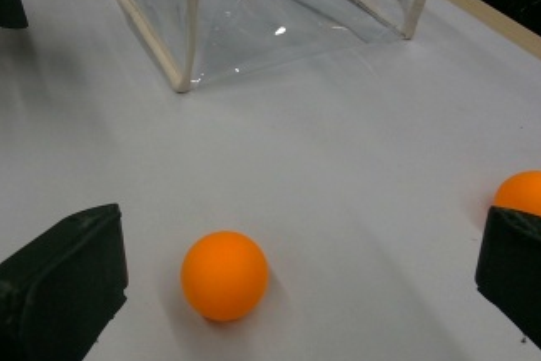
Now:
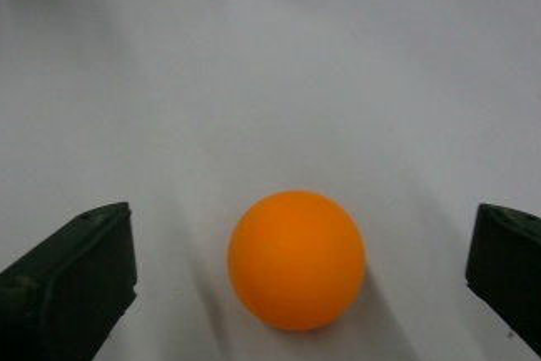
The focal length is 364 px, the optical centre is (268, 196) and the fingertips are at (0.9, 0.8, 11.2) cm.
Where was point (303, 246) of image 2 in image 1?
[226, 263]
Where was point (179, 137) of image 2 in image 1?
[146, 200]
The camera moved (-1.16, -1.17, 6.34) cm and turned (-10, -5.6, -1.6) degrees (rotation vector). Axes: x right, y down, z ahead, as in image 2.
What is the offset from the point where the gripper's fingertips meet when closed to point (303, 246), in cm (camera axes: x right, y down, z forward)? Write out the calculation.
Same point in image 1: (226, 263)
Lens distortion: small
Without the rotation = (226, 263) rotated by (10, 5.6, 1.6) degrees = (261, 198)
Shift in y = 198 - 246 = -48 px
Pixels from centre = 198 - 196 = 2 px
Depth = (focal length * move down - pixels from centre * move ahead) / shift = (364 * (-1.17) - 2 * 6.34) / (-48) = (-425.88 - 12.68) / (-48) = -438.56 / (-48) = 9.1 cm
Right of the camera = (x - centre x) * depth / focal length = (303 - 268) * 9.1 / 364 = 0.9 cm
Down from the camera = (y - centre y) * depth / focal length = (246 - 196) * 9.1 / 364 = 1.2 cm
Offset = (right, down, depth) - fingertips = (0.9, 1.2, 9.1) - (0.9, 0.8, 11.2) = (0.0, 0.4, -2.1) cm
Between the fingers? yes
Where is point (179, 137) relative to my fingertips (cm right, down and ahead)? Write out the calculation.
Same point in image 1: (146, 200)
Lens distortion: small
Without the rotation = (146, 200) rotated by (10, 5.6, 1.6) degrees = (184, 134)
Shift in x = 184 - 179 = 5 px, too small to triangulate
Depth ~ 14.6 cm
Right of the camera = (x - centre x) * depth / focal length = (179 - 268) * 14.6 / 364 = -3.6 cm
Down from the camera = (y - centre y) * depth / focal length = (137 - 196) * 14.6 / 364 = -2.4 cm
Offset = (right, down, depth) - fingertips = (-3.6, -2.4, 14.6) - (0.9, 0.8, 11.2) = (-4.5, -3.2, 3.4) cm
Between the fingers? no
